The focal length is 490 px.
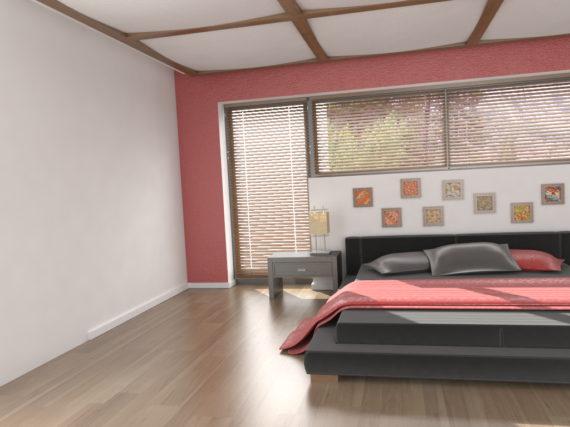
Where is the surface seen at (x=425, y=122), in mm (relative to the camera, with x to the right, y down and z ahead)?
(1487, -969, 5223)

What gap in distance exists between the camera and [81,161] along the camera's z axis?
154 inches

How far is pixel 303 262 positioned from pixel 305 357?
206 cm

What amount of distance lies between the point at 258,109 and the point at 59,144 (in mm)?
2486

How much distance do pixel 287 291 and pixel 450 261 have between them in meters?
1.82

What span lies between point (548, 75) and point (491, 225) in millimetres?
1590

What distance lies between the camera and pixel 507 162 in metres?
5.06

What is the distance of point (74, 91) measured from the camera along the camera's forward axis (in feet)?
12.6

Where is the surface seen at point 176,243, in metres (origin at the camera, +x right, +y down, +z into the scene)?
(-1.21, 0.33, 5.50)

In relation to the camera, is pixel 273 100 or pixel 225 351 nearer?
pixel 225 351

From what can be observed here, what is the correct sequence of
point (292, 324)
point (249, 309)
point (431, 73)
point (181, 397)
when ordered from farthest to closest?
1. point (431, 73)
2. point (249, 309)
3. point (292, 324)
4. point (181, 397)

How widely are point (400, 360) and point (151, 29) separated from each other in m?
2.94

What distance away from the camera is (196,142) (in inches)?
221

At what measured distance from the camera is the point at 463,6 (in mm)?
3585

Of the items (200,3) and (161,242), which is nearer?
(200,3)

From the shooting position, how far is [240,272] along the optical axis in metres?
5.79

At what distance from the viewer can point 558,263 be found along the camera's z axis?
4169mm

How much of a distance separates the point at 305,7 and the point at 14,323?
2882mm

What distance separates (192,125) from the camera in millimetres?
5598

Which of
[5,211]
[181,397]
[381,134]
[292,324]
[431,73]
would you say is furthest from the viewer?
[381,134]

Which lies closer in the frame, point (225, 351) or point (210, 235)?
point (225, 351)

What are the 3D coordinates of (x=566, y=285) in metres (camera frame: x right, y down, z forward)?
(1.99, 0.51, 3.48)

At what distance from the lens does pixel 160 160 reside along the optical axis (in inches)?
205
